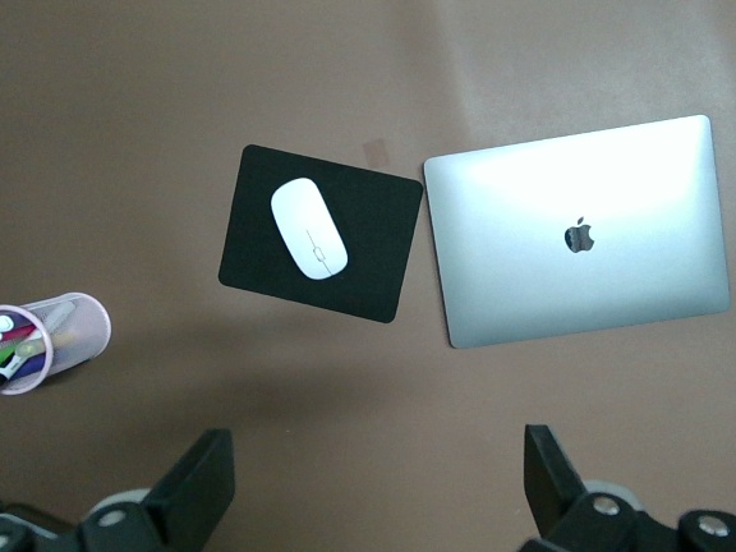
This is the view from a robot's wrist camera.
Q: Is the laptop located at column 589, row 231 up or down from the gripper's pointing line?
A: up
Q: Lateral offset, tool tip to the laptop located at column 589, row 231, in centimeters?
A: 19.8 to the right
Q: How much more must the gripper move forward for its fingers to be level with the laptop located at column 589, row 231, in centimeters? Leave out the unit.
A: 36.9
